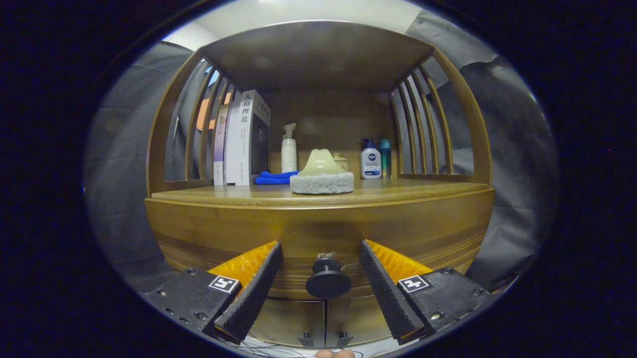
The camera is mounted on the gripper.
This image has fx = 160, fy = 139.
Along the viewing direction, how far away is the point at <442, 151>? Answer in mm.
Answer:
289 millimetres
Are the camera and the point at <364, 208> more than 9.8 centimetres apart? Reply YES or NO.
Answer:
YES
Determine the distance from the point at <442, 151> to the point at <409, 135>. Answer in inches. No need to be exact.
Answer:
5 inches
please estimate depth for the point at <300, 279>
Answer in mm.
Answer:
143 millimetres
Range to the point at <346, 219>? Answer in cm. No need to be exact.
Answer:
14 centimetres
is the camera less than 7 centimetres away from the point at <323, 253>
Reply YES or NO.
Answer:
NO
